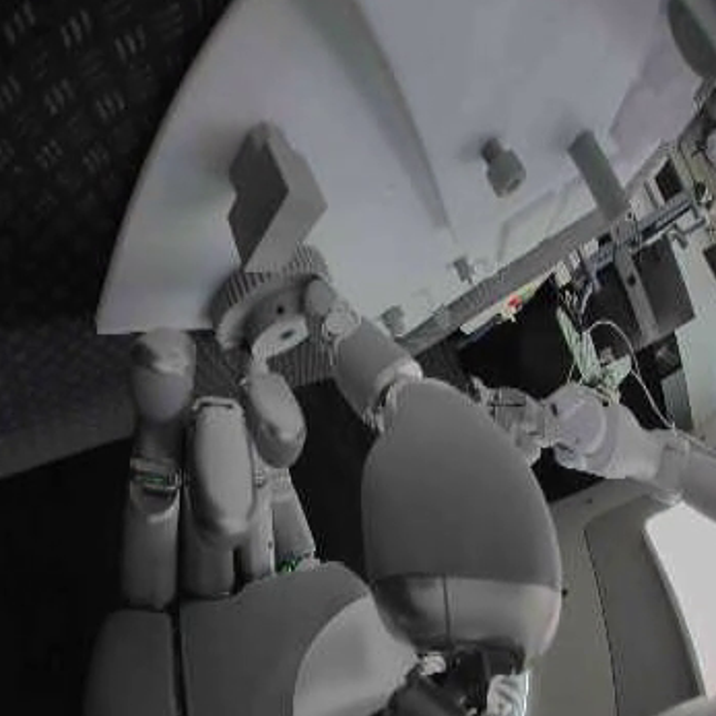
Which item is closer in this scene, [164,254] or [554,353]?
[164,254]

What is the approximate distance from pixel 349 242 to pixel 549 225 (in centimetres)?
25.4

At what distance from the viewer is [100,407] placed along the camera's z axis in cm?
12.4

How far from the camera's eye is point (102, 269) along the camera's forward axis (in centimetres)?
6.8

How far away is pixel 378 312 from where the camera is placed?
0.26 metres

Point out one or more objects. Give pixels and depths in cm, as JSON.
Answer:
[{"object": "small block", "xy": [269, 182], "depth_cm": 5.5}, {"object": "small gear", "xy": [261, 310], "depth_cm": 12.0}]

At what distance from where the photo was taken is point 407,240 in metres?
0.16

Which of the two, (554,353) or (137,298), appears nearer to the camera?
(137,298)

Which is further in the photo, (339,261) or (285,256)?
(339,261)

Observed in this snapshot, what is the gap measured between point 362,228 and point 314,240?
2.4 cm

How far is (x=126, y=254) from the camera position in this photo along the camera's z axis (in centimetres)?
6.5

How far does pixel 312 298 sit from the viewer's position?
11.5 centimetres

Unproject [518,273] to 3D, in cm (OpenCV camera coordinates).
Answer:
(30.6, -13.4, 48.7)

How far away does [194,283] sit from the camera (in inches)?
3.80

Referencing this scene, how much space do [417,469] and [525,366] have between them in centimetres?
275.9

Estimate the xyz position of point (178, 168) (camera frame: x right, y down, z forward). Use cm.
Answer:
(-4.3, -4.0, 5.6)

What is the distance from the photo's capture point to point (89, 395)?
109 mm

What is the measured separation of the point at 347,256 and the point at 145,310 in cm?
9.9
